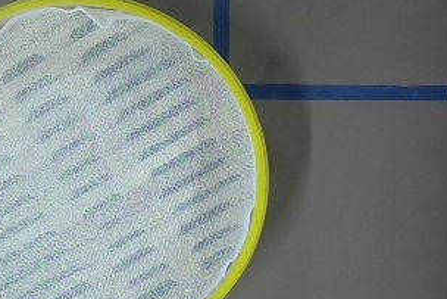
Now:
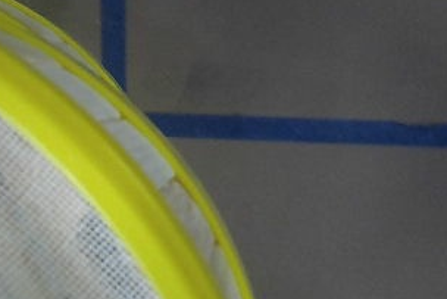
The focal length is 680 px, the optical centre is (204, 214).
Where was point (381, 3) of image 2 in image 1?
[383, 13]
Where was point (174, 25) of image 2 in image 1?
[258, 30]
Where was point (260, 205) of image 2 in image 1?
[313, 141]
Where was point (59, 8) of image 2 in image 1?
[189, 22]
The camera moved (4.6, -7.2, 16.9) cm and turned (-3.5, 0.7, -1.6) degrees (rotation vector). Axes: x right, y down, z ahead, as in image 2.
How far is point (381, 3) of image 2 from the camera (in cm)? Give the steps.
Match in image 1: (383, 13)
Lens distortion: small
Corrected for the turn = (383, 13) rotated by (3.5, -0.7, 1.6) degrees = (384, -27)
Parallax in y = -27 − 3 = -30 px
Pixels from centre = -27 − 214 = -241 px
Depth = (focal length × move down − pixels from centre × move ahead) / parallax = (680 × (-7.2) − (-241) × 16.9) / (-30) = (-4896 − (-4072.9)) / (-30) = -823.1 / (-30) = 27.4 cm
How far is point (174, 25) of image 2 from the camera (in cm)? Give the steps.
Match in image 1: (258, 30)
Lens distortion: small
Corrected for the turn = (258, 30) rotated by (3.5, -0.7, 1.6) degrees = (256, -14)
Parallax in x = 256 − 174 = 82 px
Pixels from centre = 256 − 204 = 52 px
Depth = (focal length × move right − pixels from centre × move ahead) / parallax = (680 × 4.6 − 52 × 16.9) / 82 = (3128 − 878.8) / 82 = 2249.2 / 82 = 27.4 cm
